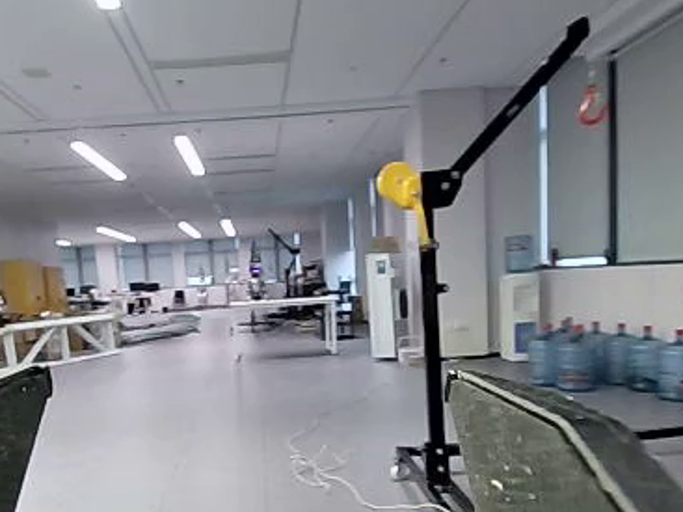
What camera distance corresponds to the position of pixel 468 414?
3.58 inches

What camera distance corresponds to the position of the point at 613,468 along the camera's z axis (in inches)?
2.44

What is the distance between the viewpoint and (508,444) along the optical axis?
3.08 inches

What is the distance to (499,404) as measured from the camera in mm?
81

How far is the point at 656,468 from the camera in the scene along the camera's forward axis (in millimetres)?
63
